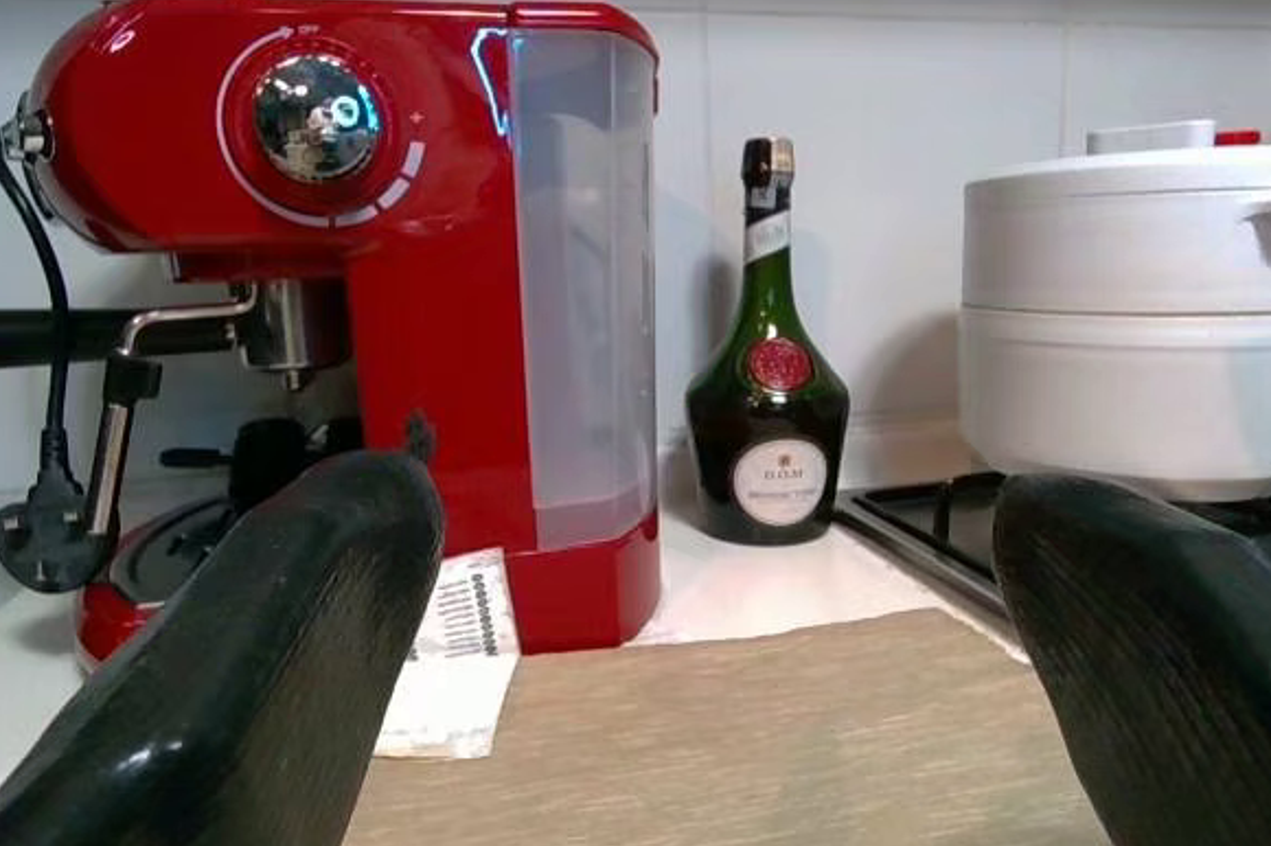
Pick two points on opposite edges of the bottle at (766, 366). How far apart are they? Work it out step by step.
Real span ≈ 24.0 cm
Endpoints: (766, 139), (766, 544)
Apparent span = 544 − 139 = 405 px
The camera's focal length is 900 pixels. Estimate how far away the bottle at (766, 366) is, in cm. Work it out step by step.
Depth = focal length × real span / apparent span = 900 × 24.0 / 405 = 53.3 cm
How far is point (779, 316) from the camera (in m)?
0.539
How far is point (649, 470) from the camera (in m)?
0.439
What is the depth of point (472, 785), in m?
0.300
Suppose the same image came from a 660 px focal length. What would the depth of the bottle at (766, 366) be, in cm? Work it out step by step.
Depth = focal length × real span / apparent span = 660 × 24.0 / 405 = 39.1 cm
